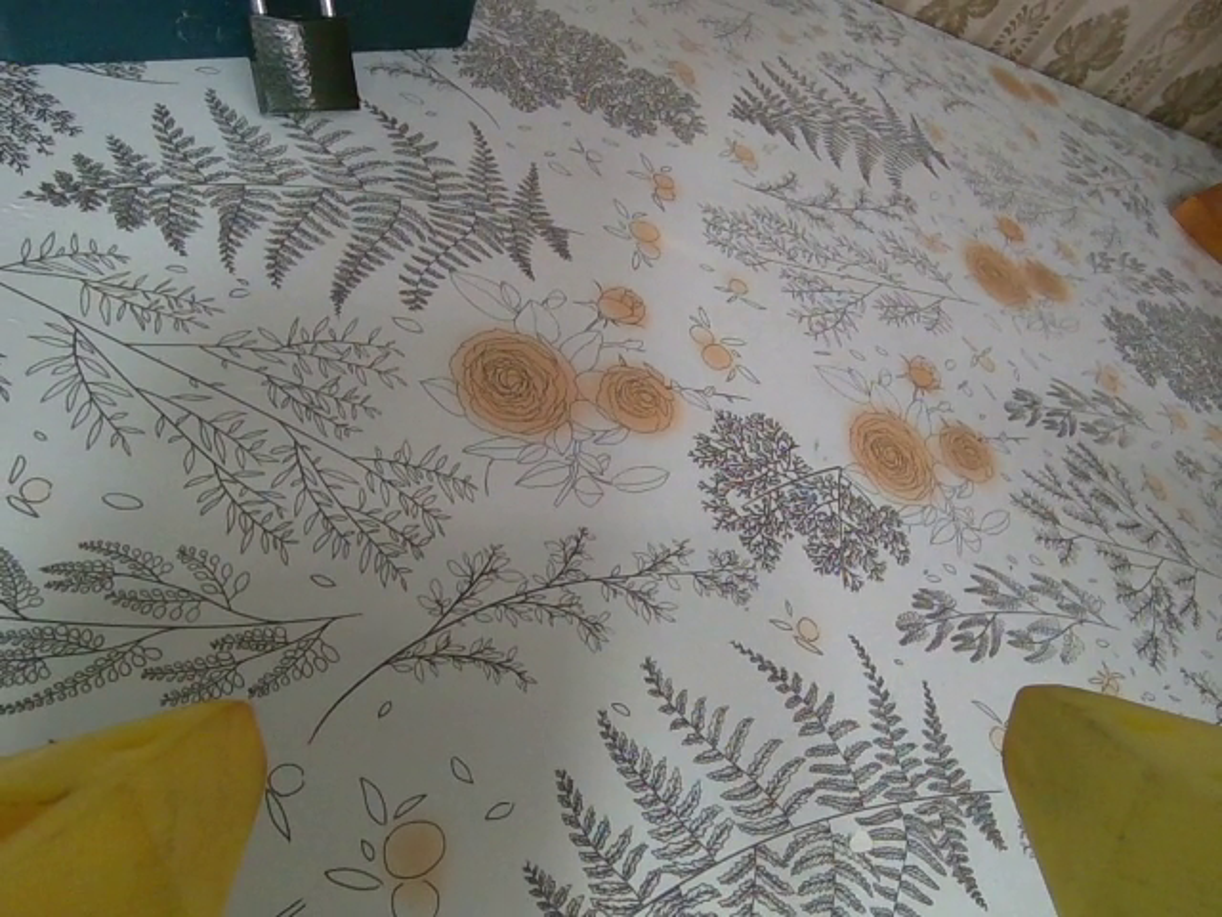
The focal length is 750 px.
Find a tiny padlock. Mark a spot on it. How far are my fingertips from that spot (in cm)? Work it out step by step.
Where the fingertips would meet: at (631, 732), depth ≈ 9.4 cm
Tiny padlock: at (302, 71), depth ≈ 23.7 cm
Forward = object depth − fingertip depth = 23.7 − 9.4 = 14.3 cm
Right of the fingertips ≈ -10.3 cm
Down from the fingertips ≈ -15.9 cm
Straight-line distance = √(forward² + right² + down²) = √(14.3² + (-10.3)² + (-15.9)²) = 23.7 cm
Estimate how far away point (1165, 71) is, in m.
0.63
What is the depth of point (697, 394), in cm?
25.7
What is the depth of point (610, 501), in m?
0.22
